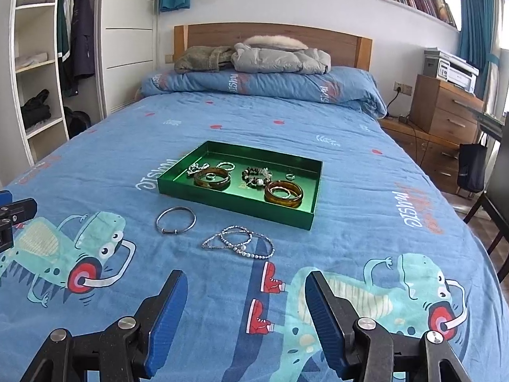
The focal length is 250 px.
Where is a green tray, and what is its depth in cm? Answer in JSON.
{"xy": [239, 198], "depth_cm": 41.7}
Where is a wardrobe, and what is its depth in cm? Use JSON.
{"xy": [124, 61], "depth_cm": 142.7}
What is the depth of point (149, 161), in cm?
59.8
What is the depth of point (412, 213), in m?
0.457
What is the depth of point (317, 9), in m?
1.362
